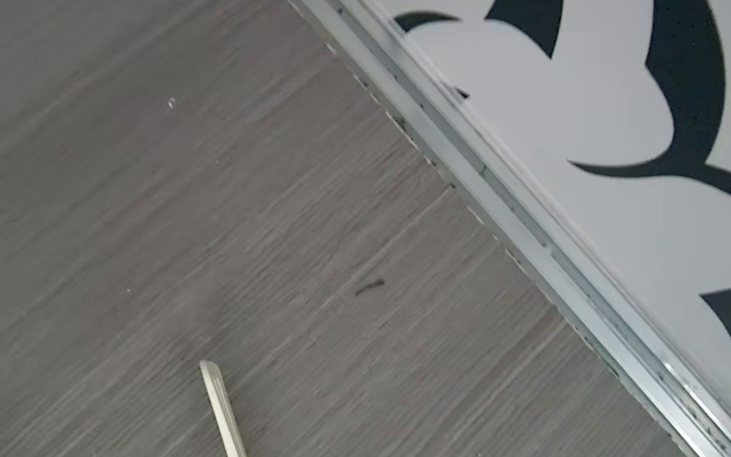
Could you estimate how far point (54, 365) is from the camera (cm)? Roughly is fine. Answer in JSON.
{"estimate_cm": 25}

Of point (146, 303) and point (574, 386), which is a longer way from the camera? Answer in JSON.
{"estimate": "point (574, 386)"}

Tell me how far into the scene point (485, 318) sits, measured from the camera. [cm] Roughly is fine. Answer in JSON.
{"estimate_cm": 31}

Need depth of point (651, 108) from the camera. [cm] Roughly is fine. Answer in JSON.
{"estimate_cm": 30}

Point (620, 85) — depth (cm)? Roughly is fine. Answer in JSON.
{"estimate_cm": 30}

